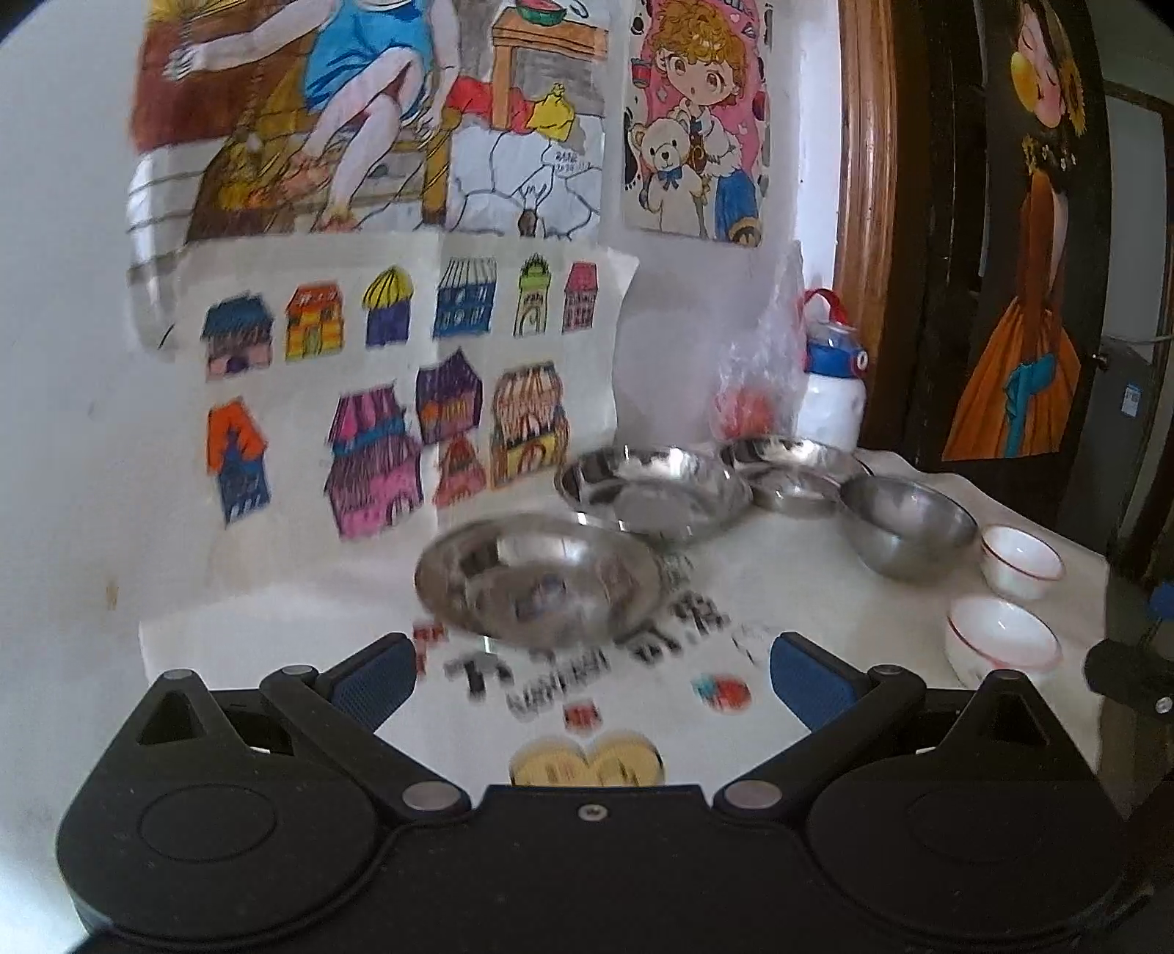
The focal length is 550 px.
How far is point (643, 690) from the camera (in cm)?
29.0
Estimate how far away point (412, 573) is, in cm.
37.4
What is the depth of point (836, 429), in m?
0.60
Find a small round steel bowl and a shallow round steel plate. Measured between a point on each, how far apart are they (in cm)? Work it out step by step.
Small round steel bowl: at (923, 548), depth ≈ 35.5 cm
Shallow round steel plate: at (532, 581), depth ≈ 37.4 cm
Offset in the image plane ≈ 28.8 cm
Depth offset = 37.4 - 35.5 = 1.9 cm
Total distance = √(offset in the image plane² + depth offset²) = √(28.8² + 1.9²) = 28.9 cm
